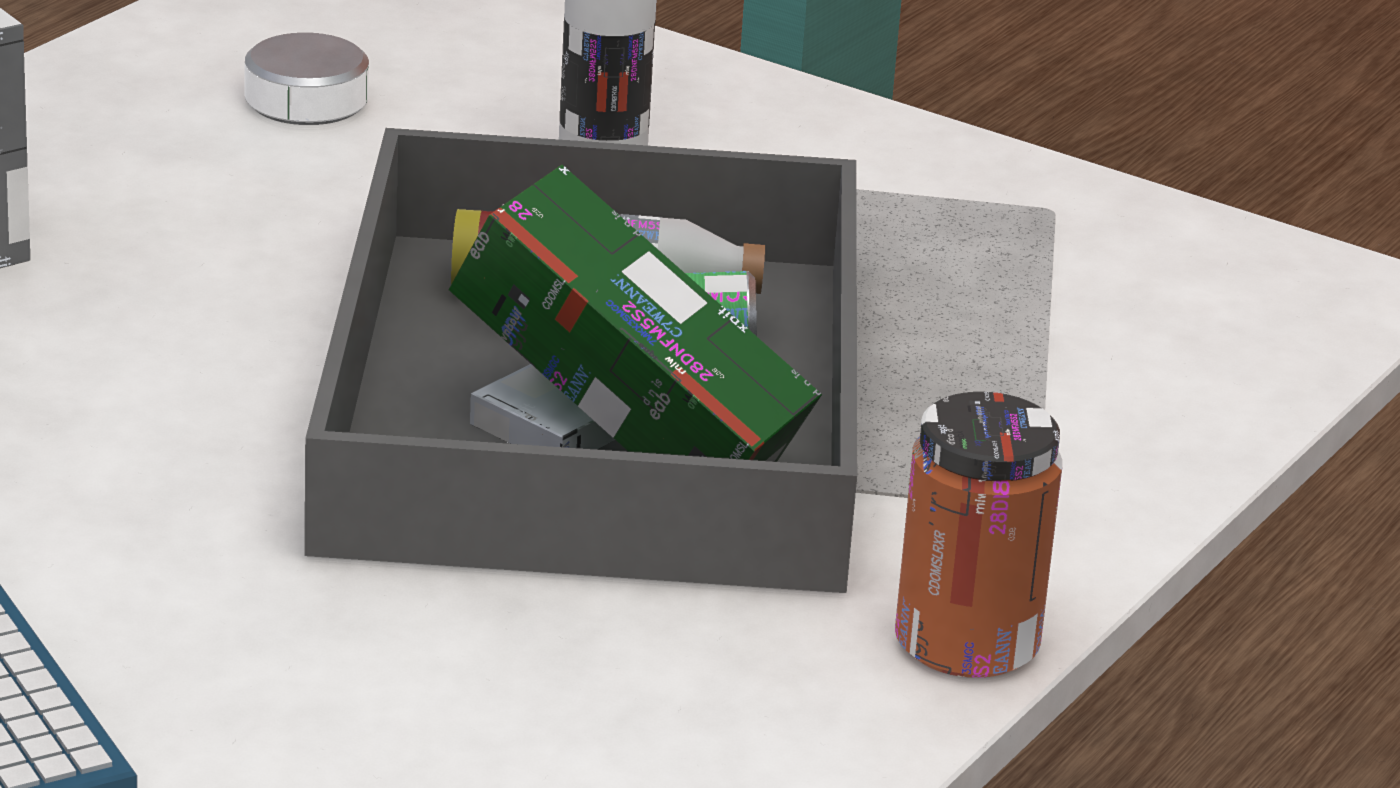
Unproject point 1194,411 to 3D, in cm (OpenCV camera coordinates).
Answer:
(30.1, 1.1, 228.0)

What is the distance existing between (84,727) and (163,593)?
0.518 feet

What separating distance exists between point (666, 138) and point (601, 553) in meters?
0.577

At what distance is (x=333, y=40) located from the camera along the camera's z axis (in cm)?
260.1

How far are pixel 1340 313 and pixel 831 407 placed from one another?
0.373 meters

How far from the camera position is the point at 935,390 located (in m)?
2.279

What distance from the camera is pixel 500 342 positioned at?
229.4cm

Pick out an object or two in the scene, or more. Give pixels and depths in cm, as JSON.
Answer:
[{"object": "jar", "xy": [979, 534], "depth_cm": 195.6}, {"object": "box", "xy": [627, 330], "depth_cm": 209.3}]

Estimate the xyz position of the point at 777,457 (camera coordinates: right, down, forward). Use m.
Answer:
(0.045, 0.037, 2.158)

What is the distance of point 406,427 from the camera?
2196 mm

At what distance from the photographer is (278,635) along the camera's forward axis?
2.003 metres

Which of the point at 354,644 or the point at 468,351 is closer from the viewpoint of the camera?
the point at 354,644

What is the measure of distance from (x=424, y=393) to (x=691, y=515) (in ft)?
0.827

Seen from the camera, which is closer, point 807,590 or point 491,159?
point 807,590

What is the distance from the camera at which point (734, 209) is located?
2.393 m

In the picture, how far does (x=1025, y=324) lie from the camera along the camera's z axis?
7.748 feet

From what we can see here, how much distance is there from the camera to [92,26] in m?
2.684

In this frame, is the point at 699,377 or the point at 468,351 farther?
the point at 468,351
